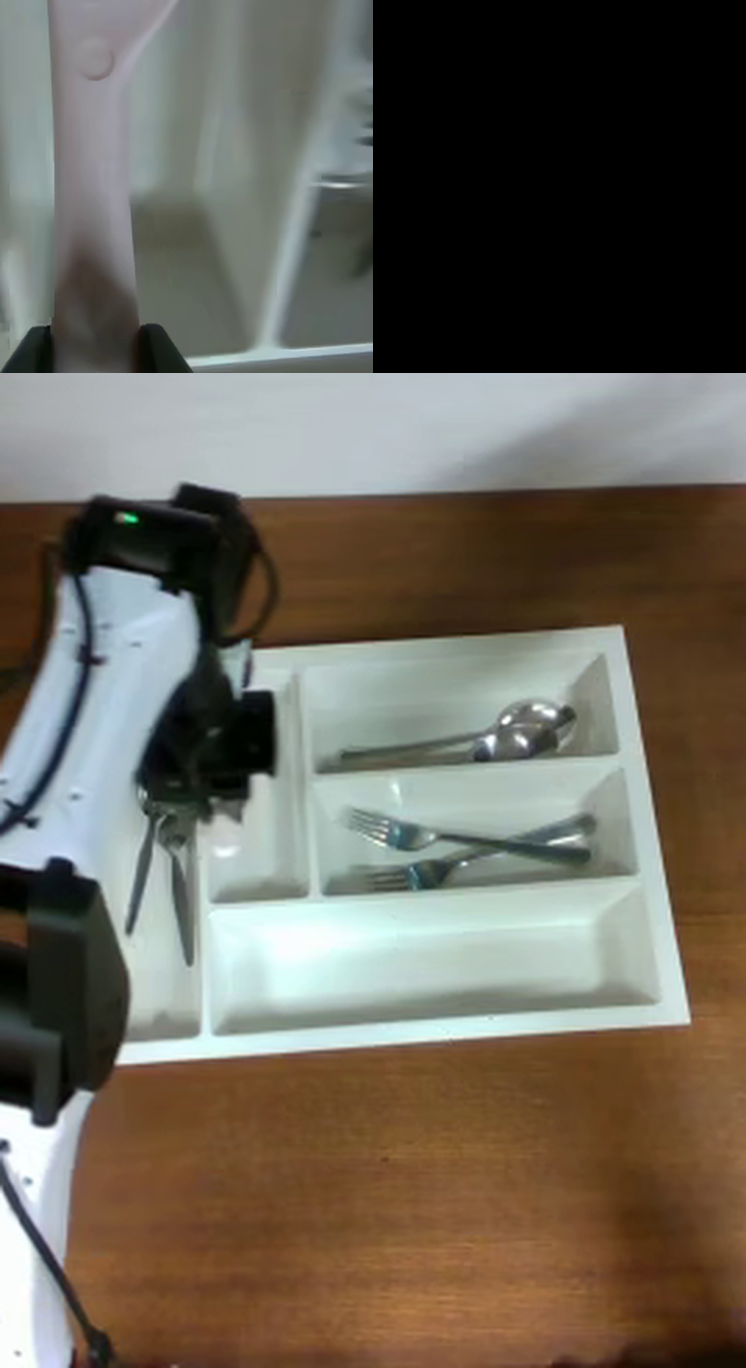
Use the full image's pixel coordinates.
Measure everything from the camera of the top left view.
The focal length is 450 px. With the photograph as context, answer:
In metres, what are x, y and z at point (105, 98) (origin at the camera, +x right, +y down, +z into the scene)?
(-0.013, -0.015, 0.074)

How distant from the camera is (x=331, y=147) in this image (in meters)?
0.179

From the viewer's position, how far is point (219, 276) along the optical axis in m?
0.174

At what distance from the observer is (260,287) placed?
0.497ft

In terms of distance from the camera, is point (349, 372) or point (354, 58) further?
point (349, 372)

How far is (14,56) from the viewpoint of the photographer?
0.136 meters

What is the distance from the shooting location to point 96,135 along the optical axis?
0.075 m

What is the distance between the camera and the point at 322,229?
20.0cm

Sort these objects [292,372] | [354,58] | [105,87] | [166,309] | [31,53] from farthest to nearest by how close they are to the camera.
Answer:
[292,372] > [166,309] > [31,53] > [354,58] > [105,87]

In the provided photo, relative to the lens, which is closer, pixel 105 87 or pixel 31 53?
pixel 105 87

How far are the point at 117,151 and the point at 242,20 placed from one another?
0.078 m

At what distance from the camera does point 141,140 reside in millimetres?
160

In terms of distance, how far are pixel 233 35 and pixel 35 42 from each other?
6.0cm

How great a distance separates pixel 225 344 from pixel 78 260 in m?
0.098

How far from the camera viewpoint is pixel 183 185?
0.565 ft

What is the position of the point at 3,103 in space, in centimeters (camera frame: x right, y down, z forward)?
(-6.1, -2.8, 14.3)
